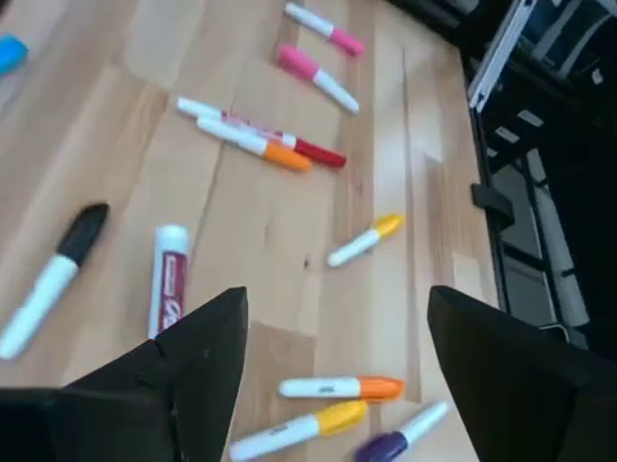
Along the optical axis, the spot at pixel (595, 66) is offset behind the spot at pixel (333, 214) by 308 mm.
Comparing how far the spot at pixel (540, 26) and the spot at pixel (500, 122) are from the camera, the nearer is the spot at pixel (500, 122).
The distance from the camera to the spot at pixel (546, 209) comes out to 2261 mm.
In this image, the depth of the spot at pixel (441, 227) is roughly 380 mm.
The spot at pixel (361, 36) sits 453 mm from the camera.
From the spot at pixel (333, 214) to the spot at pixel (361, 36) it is 242 mm.
